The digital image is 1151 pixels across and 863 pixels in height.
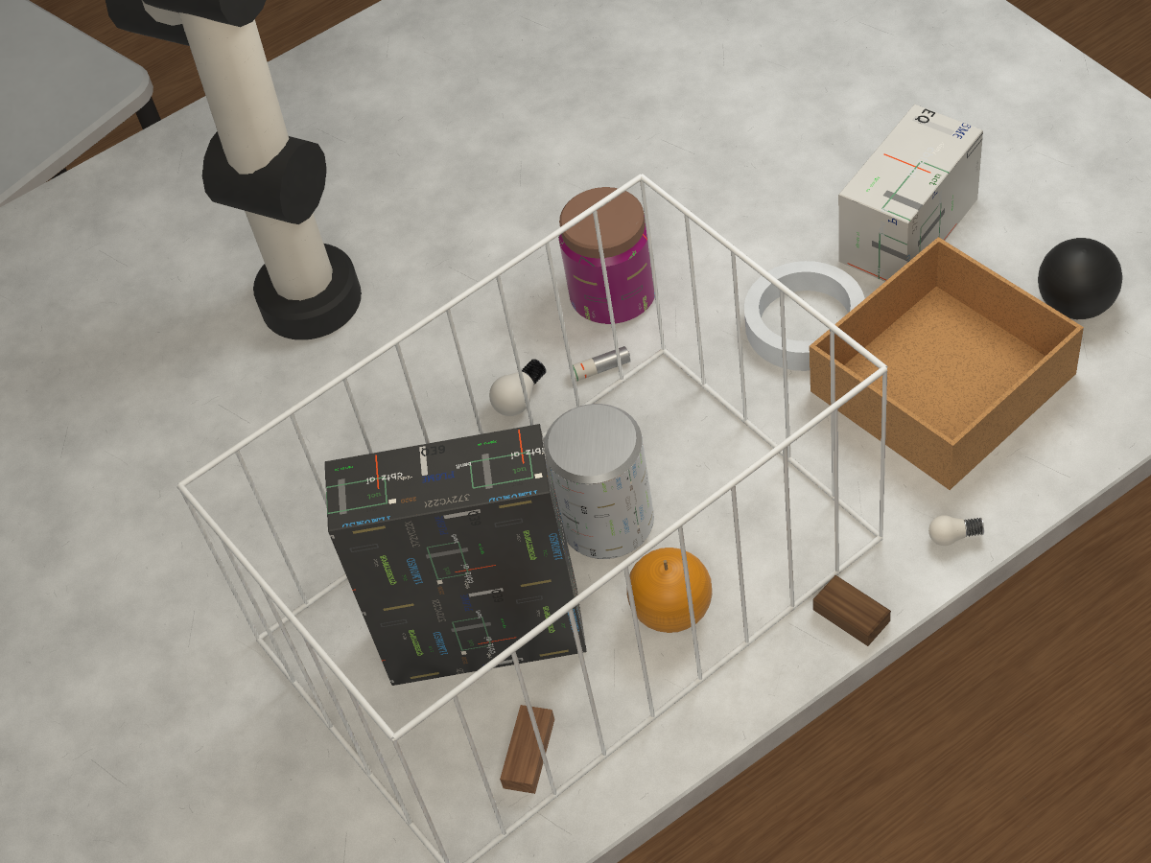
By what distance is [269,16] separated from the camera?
3157 mm

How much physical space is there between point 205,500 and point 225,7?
41.2 centimetres

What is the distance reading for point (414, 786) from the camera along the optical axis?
1144 mm

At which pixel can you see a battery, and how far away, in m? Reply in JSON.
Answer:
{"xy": [599, 363], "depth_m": 1.505}

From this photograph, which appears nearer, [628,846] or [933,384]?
[628,846]

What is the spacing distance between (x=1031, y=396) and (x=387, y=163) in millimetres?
648

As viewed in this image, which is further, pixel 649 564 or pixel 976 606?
pixel 976 606

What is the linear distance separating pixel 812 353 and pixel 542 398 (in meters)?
0.231

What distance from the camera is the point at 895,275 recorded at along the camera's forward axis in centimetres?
146.3

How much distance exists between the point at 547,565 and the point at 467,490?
95 mm

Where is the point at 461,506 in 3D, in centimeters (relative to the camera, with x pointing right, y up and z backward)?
(-7.5, -5.0, -118.9)

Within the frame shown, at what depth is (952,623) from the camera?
2.272 m

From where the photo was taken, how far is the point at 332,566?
4.692 ft

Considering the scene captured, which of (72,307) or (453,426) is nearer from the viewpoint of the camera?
(453,426)

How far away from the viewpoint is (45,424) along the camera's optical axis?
61.25 inches

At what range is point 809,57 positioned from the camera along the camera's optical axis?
1.717 m

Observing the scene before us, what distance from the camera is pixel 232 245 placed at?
1.658 m

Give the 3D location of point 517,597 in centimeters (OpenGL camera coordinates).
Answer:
(-4.1, -11.9, -128.3)

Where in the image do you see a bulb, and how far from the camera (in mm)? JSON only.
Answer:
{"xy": [953, 529], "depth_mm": 1357}
